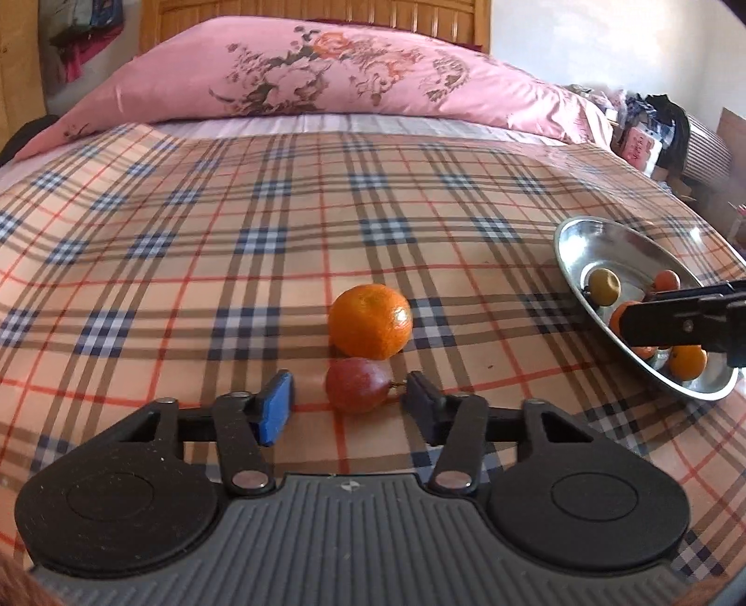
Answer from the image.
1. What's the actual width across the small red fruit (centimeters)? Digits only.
2.8
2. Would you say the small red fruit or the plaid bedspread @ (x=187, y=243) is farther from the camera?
plaid bedspread
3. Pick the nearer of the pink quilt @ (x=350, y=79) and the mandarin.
mandarin
